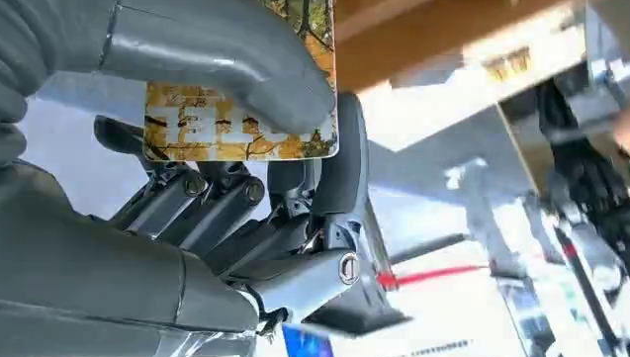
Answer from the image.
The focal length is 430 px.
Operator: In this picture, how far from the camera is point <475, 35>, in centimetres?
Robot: The depth is 21.0 cm.
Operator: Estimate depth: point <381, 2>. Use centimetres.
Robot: I'd say 20.2 cm.
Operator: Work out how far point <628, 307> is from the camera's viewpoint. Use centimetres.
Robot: That's 153.1 cm.
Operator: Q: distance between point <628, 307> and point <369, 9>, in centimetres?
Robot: 181.5 cm or so.
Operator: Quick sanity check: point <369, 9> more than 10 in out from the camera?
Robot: no
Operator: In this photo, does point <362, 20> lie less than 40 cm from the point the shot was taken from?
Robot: yes
